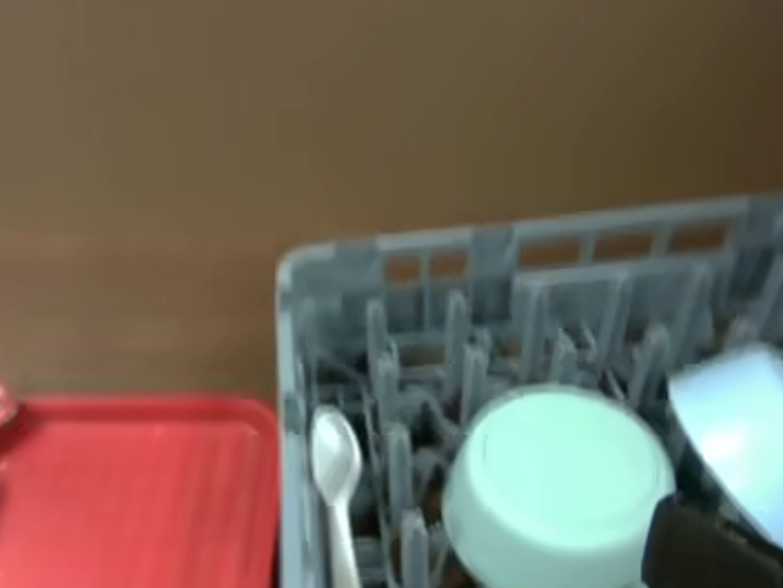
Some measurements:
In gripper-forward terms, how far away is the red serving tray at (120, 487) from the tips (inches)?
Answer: It's 11.9 inches.
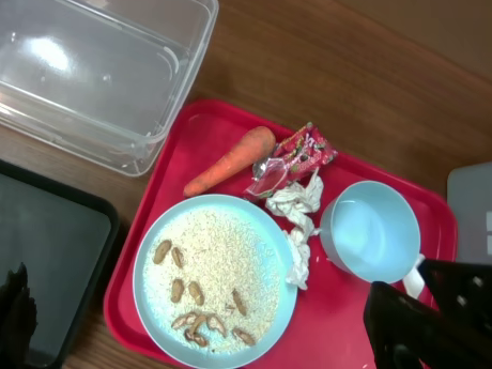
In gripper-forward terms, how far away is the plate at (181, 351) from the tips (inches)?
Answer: It's 6.8 inches.
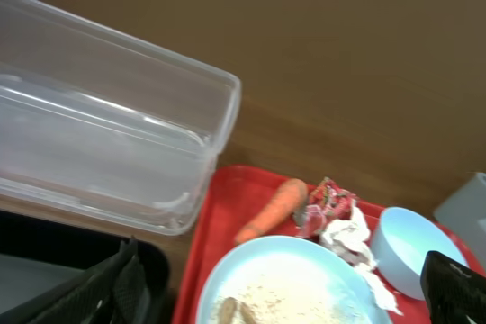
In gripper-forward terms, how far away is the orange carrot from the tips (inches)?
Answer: It's 9.1 inches.
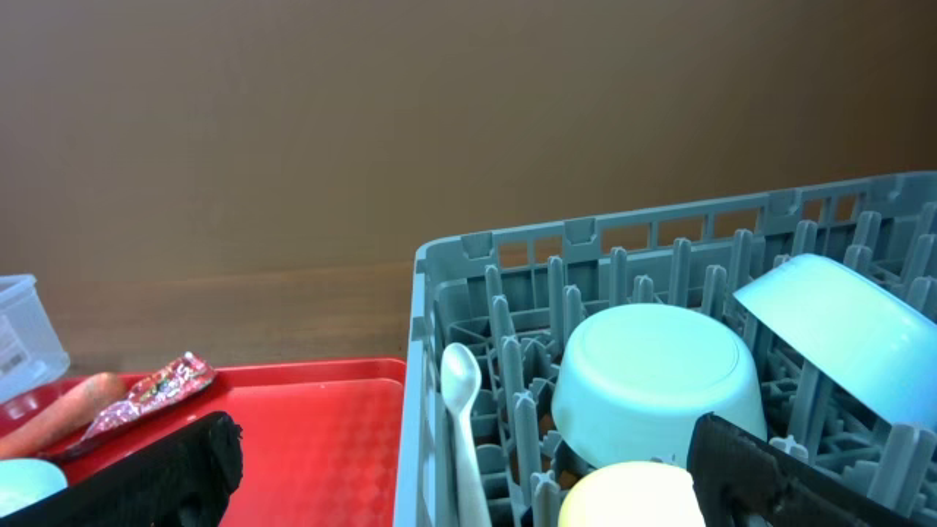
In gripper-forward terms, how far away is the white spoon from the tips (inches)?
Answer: It's 7.6 inches.
